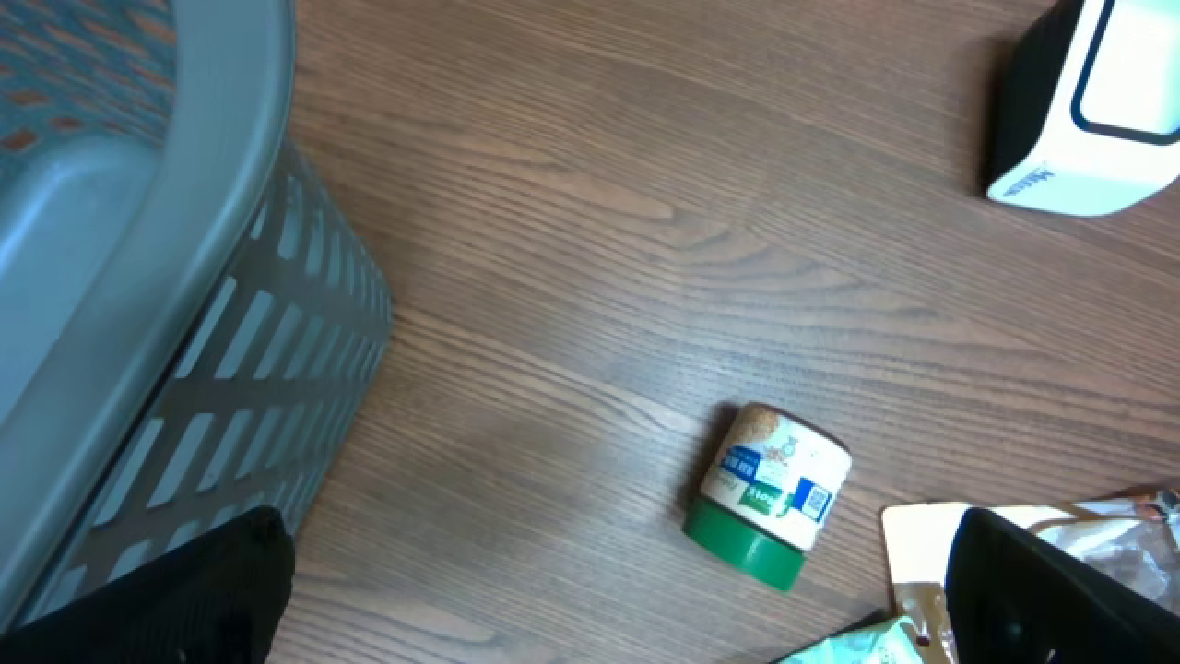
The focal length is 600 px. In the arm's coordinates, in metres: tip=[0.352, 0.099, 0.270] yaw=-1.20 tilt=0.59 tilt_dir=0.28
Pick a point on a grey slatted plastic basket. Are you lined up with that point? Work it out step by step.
Grey slatted plastic basket: pixel (166, 316)
Spot straight below the gripper: (561, 449)
Offset right in the picture: about -0.071 m
Offset up in the picture: about 0.035 m
Picture right, in the arm's axes = (cos(yaw), sin(yaw)) = (cos(-1.20), sin(-1.20)) = (0.362, -0.932)
Picture up, in the arm's axes = (-sin(yaw), cos(yaw)) = (0.932, 0.362)
Move = offset right * picture right + offset up * picture up = -0.071 * (0.362, -0.932) + 0.035 * (0.932, 0.362) = (0.007, 0.079) m
New position = tip + move = (0.352, 0.099) + (0.007, 0.079) = (0.359, 0.178) m
Length of the move = sqrt(0.007^2 + 0.079^2) = 0.079 m
Lined up (within 0.02 m)? 0.079 >= 0.02, so no
